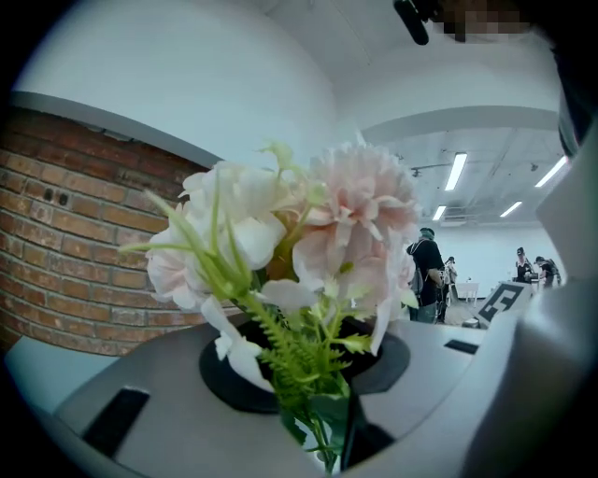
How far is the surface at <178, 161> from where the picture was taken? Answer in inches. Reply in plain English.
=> The camera is separated from the surface at <178, 161> by 14.1 inches.
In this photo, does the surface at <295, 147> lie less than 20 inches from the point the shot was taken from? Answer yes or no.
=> No.
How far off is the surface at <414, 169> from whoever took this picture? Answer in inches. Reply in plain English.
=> The depth of the surface at <414, 169> is 85.6 inches.
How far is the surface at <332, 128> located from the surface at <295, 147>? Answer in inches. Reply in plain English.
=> The surface at <295, 147> lies at a distance from the surface at <332, 128> of about 23.8 inches.
